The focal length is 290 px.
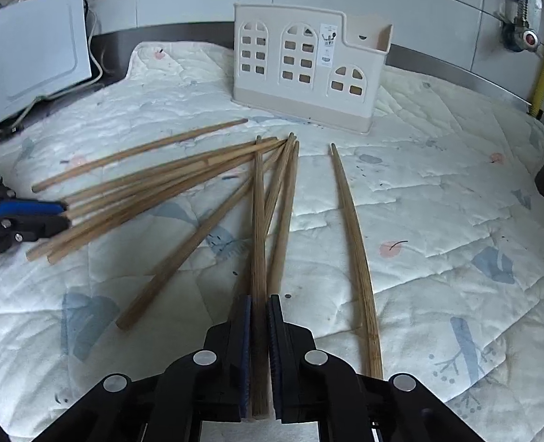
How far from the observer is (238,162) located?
24.6cm

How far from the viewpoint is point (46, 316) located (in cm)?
11.9

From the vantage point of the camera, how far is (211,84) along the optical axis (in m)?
0.45

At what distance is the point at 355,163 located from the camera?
26.7 centimetres

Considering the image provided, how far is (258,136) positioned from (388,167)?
0.14 meters

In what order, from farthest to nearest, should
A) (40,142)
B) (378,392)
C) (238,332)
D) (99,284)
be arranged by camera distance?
1. (40,142)
2. (99,284)
3. (238,332)
4. (378,392)

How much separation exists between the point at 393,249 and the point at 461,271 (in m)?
0.06

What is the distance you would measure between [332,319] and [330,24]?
29.2cm

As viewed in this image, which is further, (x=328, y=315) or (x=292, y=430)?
(x=328, y=315)

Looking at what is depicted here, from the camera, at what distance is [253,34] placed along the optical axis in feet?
1.00

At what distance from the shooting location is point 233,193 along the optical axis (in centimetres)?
21.2

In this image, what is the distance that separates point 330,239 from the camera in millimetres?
185

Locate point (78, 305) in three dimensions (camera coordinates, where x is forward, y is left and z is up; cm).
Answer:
(12.9, 10.7, -4.6)

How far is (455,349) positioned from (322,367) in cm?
10.8

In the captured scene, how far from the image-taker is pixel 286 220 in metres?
0.19

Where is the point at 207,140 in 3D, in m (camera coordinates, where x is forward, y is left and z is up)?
(0.279, 0.065, 0.082)

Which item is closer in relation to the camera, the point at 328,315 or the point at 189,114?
the point at 328,315

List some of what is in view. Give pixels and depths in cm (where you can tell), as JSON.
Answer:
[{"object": "chopstick", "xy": [257, 221], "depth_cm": 18.6}, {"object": "white appliance", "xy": [21, 53]}]
